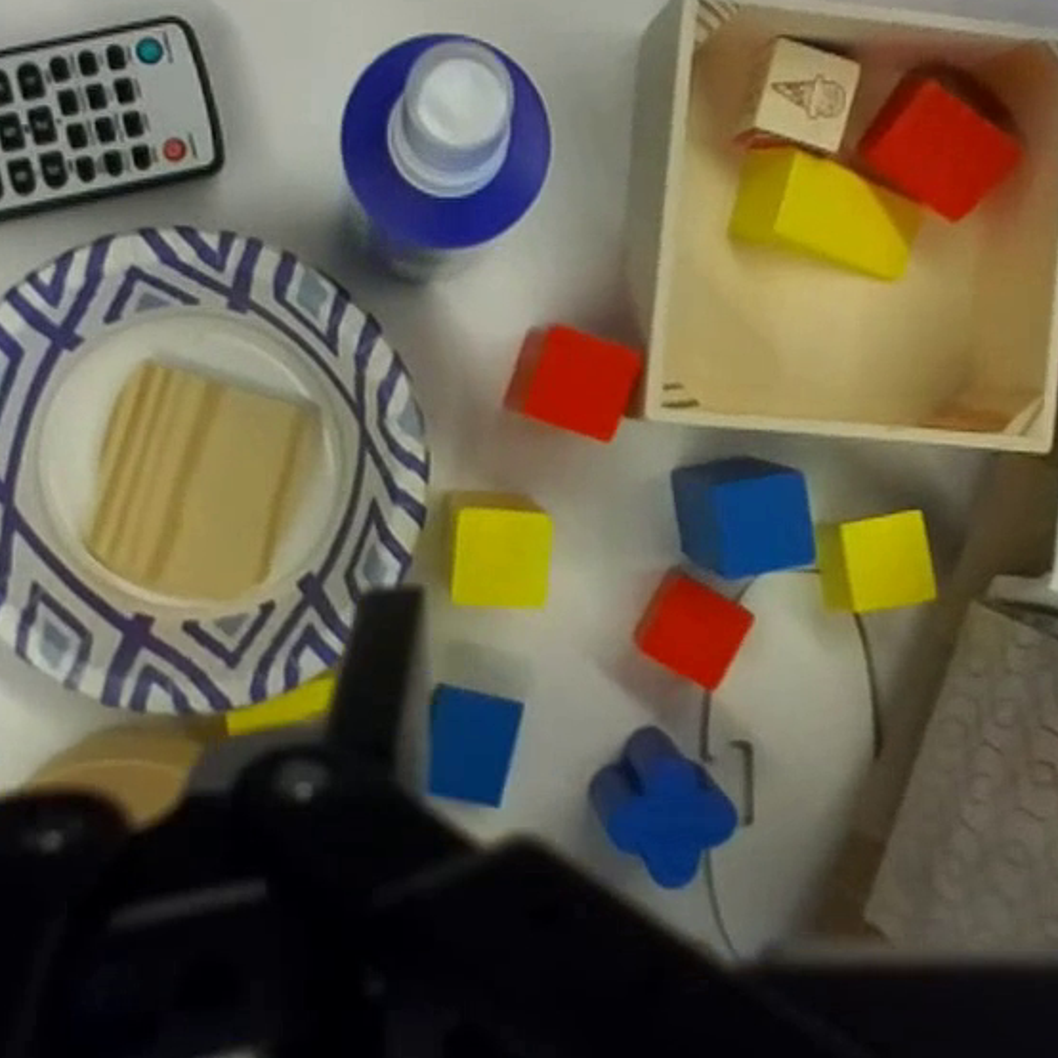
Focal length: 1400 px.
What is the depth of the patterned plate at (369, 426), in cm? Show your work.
Real size ≈ 15.0 cm
Opposite edges: (26, 660), (327, 275)
Size in pixels = √((327 - 26)² + (660 - 275)²) = 489 px
Depth = focal length × real size / size in pixels = 1400 × 15.0 / 489 = 42.9 cm
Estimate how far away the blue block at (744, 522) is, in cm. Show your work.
Real size ≈ 3.9 cm
Opposite edges: (734, 459), (754, 575)
Size in pixels = √((754 - 734)² + (575 - 459)²) = 118 px
Depth = focal length × real size / size in pixels = 1400 × 3.9 / 118 = 46.3 cm
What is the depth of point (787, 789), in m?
0.504
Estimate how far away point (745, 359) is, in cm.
49.8
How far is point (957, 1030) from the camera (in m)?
0.089
